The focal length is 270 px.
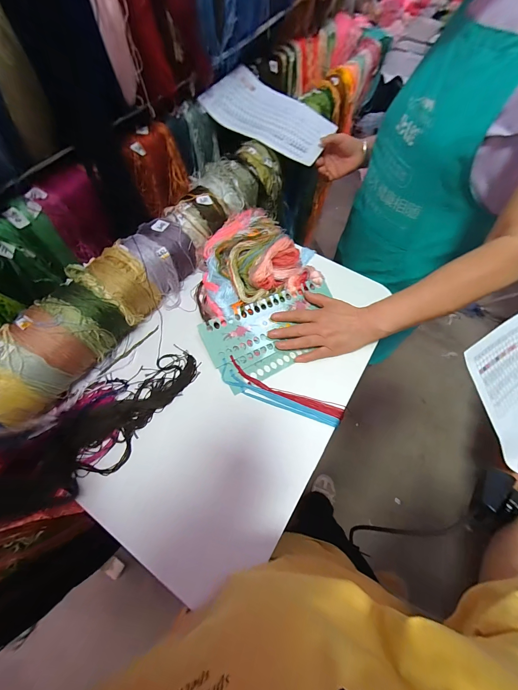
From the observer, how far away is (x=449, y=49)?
41.9 cm

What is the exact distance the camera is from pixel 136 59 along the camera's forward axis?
42.7 centimetres

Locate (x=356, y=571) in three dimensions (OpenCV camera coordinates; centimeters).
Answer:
(13.6, 31.5, 38.7)

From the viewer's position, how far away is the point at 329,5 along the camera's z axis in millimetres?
807

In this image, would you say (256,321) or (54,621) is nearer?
(256,321)

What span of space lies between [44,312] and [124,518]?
0.287m

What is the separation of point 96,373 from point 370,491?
1.265 metres

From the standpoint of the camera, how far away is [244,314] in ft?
1.569

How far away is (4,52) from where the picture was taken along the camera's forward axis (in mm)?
307

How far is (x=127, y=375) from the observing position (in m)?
0.440

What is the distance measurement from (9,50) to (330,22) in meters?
1.058

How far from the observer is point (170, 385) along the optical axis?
0.434 m

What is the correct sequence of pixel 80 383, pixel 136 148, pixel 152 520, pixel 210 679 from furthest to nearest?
pixel 136 148 → pixel 80 383 → pixel 152 520 → pixel 210 679

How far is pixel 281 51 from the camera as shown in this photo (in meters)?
0.758

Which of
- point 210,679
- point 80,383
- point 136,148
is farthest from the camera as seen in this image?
point 136,148

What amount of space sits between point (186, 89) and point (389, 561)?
1.706 m

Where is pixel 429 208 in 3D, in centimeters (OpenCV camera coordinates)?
(31.1, -25.0, 49.3)

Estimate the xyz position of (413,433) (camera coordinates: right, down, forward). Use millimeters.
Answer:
(769, 440, 1369)

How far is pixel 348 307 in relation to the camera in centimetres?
47.5

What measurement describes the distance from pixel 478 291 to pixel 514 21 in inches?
13.65

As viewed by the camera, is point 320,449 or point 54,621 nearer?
point 320,449

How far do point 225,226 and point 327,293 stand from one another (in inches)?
9.32

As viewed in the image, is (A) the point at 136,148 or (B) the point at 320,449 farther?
(A) the point at 136,148
